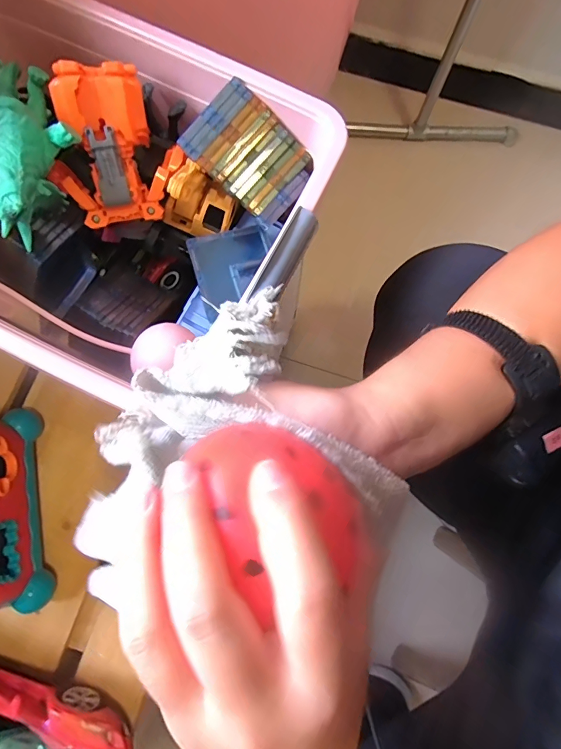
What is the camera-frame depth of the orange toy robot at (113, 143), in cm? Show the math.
Edges: (104, 61), (104, 228)
True size parallel to the image plane ≈ 13.9 cm
Size in the image = 228 − 61 = 167 px
Focal length ≈ 420 px
Distance from the camera = focal length × true size / size in the image = 420 × 13.9 / 167 = 35.0 cm
